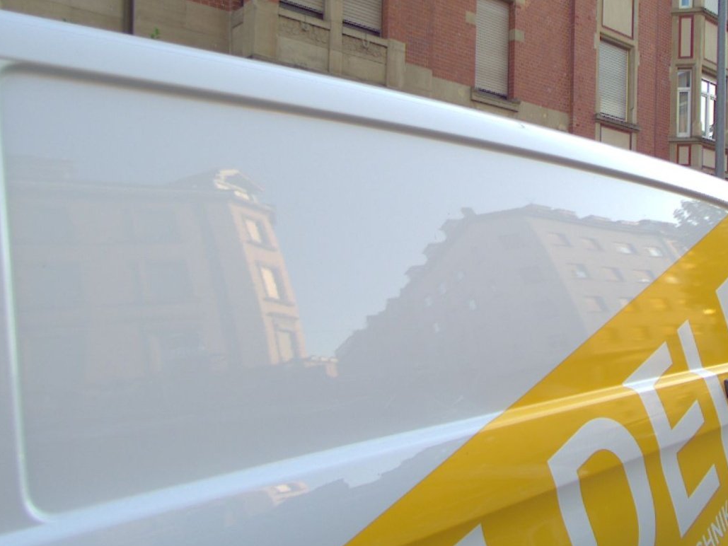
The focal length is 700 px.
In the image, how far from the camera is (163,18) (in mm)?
1082

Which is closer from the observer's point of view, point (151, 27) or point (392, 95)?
point (151, 27)

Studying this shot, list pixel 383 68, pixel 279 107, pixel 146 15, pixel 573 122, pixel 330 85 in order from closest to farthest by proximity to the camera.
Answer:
1. pixel 146 15
2. pixel 279 107
3. pixel 383 68
4. pixel 330 85
5. pixel 573 122

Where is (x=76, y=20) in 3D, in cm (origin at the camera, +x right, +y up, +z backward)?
(-42, 36, -109)

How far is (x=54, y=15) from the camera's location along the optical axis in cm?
106

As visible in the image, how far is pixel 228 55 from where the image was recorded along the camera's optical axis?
128cm

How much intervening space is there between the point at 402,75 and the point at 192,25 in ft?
1.39

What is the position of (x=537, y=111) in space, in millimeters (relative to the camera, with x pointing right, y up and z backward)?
(411, 368, -1629)

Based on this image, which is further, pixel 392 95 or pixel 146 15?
pixel 392 95

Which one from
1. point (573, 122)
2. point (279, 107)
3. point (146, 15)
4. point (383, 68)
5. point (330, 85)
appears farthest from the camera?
point (573, 122)

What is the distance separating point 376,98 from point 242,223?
598mm

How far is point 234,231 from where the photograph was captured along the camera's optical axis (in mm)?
1134

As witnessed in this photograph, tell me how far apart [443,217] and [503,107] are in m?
0.36

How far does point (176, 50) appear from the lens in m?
1.23

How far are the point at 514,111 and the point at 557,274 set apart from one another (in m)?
0.42

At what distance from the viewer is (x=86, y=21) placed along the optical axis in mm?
1053

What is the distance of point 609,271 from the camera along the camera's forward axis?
1.67m

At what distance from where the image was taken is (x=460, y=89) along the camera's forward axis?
1.48m

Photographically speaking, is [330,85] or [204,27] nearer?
[204,27]

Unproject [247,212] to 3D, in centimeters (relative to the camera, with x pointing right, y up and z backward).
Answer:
(-18, 9, -115)

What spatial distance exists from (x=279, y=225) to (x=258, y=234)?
0.04 metres

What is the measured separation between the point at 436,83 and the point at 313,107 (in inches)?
10.8

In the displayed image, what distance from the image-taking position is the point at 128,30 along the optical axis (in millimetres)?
1149
